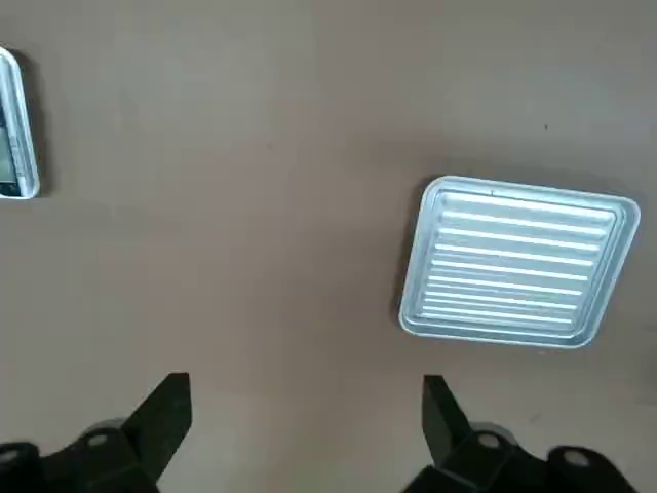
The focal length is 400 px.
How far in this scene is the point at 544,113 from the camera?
0.42 m

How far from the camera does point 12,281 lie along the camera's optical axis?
18.52 inches

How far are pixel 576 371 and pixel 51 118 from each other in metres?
0.70

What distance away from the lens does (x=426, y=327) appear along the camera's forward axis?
19.75 inches

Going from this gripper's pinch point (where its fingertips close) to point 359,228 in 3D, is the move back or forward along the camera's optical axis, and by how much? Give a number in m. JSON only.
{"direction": "forward", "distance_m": 0.305}

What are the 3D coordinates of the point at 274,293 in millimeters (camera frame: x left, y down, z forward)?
(68, 50, 485)

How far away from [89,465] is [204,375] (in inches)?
18.30

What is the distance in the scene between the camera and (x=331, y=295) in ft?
1.60

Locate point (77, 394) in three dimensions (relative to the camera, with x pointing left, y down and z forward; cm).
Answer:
(33.8, 19.1, 52.7)

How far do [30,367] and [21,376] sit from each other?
2.1cm

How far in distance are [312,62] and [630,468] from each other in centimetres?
73.0

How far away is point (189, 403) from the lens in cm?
14.1

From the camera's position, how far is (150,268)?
0.47m

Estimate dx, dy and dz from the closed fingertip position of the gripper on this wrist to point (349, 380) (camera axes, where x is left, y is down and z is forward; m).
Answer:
(-0.034, 0.121, 0.376)

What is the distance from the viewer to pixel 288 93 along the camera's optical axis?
0.41m

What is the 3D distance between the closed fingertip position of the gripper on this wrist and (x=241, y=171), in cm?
32.4

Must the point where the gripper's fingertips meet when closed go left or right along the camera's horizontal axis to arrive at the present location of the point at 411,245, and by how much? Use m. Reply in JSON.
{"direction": "right", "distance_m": 0.104}

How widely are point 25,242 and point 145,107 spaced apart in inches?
8.54

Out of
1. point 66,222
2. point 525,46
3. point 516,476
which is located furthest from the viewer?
point 66,222

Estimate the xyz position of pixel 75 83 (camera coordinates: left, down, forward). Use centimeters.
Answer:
(25.8, -17.1, 40.0)

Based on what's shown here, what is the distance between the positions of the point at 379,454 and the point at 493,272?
1.025 ft

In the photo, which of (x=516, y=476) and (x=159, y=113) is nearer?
(x=516, y=476)

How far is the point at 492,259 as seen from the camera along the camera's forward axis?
47.5 centimetres

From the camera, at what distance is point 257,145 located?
0.43 meters

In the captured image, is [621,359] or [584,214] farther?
[621,359]

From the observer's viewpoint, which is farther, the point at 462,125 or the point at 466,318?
the point at 466,318

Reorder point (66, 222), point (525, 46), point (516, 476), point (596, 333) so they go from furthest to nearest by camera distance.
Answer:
1. point (596, 333)
2. point (66, 222)
3. point (525, 46)
4. point (516, 476)
